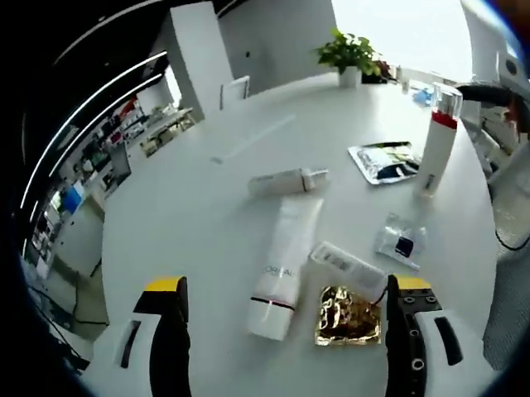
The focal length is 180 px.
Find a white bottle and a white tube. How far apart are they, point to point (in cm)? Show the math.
White bottle: pixel (302, 179), depth ≈ 24.9 cm
White tube: pixel (273, 301), depth ≈ 13.7 cm
Gap across the image ≈ 12.5 cm
Depth gap = 24.9 - 13.7 = 11.2 cm
Total distance = √(gap across the image² + depth gap²) = √(12.5² + 11.2²) = 16.8 cm
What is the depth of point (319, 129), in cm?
40.5
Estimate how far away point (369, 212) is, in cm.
21.2
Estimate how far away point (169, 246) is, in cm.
24.6
